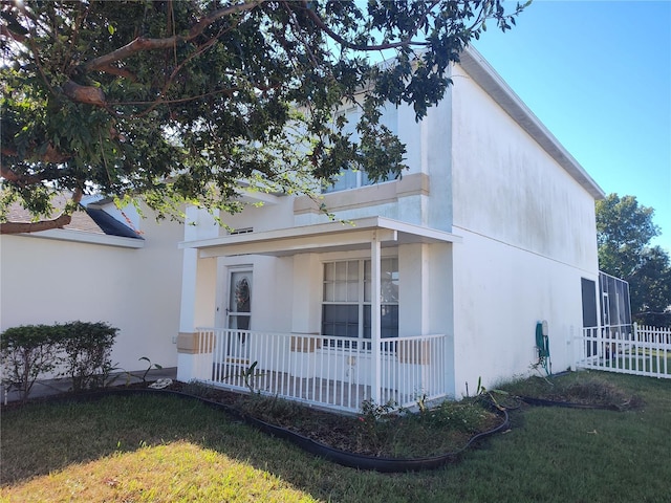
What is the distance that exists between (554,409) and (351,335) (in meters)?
3.87

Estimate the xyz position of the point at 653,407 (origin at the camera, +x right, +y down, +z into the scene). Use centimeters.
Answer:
(579, 283, 796)

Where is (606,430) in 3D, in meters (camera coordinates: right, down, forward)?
(3.94, 2.60, 6.37)

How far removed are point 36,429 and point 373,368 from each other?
15.1ft

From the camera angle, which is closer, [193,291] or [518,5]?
[518,5]

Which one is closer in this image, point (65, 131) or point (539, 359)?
point (65, 131)

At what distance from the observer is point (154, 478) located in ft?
14.3

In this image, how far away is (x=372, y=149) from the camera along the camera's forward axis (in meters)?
4.95

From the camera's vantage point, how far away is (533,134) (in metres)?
11.7

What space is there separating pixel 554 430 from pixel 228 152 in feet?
19.7

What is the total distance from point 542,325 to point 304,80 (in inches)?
358

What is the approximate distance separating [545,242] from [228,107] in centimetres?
1026

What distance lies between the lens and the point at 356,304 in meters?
9.01

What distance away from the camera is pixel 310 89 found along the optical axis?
4.75 m

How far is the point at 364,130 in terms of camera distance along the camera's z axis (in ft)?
16.5

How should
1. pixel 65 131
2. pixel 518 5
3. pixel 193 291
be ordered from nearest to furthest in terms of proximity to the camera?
1. pixel 65 131
2. pixel 518 5
3. pixel 193 291

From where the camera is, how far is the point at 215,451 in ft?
16.9

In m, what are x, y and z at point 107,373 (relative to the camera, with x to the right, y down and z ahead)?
(-4.32, 2.31, 8.30)

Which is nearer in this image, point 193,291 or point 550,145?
point 193,291

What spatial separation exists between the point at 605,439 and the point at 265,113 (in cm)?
610

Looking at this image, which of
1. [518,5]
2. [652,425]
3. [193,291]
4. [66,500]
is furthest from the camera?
[193,291]

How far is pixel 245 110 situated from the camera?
5477mm

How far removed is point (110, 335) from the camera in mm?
8398
